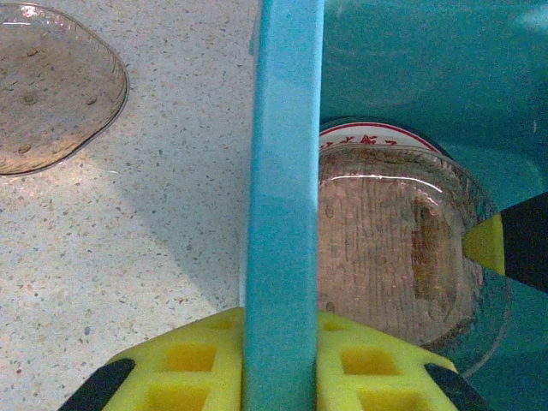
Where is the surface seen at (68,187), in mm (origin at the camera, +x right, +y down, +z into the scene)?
(-153, -13, 247)

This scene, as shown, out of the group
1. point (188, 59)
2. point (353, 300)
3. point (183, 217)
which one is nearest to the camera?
point (353, 300)

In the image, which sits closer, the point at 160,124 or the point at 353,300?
the point at 353,300

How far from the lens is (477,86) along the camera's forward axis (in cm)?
23.0

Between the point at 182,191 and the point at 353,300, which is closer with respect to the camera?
the point at 353,300

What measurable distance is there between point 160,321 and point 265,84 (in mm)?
208

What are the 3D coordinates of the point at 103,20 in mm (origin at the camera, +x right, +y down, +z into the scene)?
(-158, -170, 305)

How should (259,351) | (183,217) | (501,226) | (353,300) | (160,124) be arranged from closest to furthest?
(259,351)
(501,226)
(353,300)
(183,217)
(160,124)

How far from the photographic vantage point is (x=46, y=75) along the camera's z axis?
0.272 metres

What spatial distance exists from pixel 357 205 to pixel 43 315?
223 mm

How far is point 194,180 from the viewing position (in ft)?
0.891

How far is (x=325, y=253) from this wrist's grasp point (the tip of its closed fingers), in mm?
134

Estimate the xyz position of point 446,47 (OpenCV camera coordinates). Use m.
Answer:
(0.102, -0.093, 0.195)

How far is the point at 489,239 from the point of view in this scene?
191mm

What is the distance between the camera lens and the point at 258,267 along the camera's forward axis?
2.50 inches

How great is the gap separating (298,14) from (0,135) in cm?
27.5

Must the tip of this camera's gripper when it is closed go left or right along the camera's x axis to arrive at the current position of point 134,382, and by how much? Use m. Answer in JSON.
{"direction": "left", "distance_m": 0.025}

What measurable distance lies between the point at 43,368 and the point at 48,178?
5.13 inches

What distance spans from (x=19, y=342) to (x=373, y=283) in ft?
0.749

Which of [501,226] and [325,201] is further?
[325,201]

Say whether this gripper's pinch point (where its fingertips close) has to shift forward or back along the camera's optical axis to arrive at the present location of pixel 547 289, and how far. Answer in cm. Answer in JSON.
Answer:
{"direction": "forward", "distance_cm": 6.9}

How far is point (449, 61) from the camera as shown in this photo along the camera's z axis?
206 millimetres

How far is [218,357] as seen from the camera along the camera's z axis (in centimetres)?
6.5

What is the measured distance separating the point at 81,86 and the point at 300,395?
0.302 meters

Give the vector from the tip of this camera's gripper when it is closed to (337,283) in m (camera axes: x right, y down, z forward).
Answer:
(0.040, 0.017, 0.122)

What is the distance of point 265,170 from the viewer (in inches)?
2.57

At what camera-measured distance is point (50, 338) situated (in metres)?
0.212
